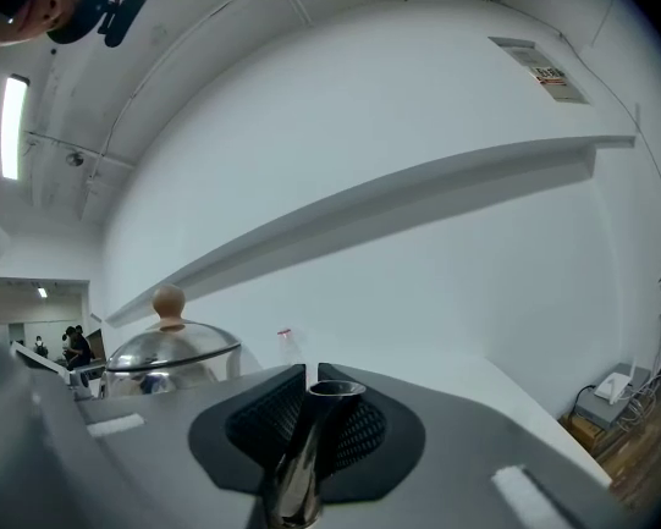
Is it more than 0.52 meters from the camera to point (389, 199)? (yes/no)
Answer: Yes
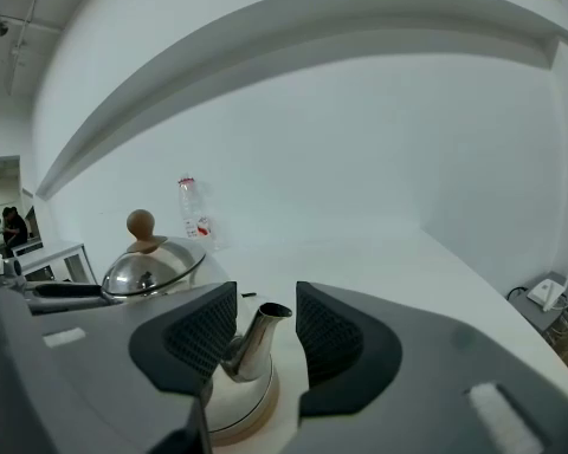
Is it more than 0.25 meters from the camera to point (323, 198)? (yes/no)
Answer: Yes
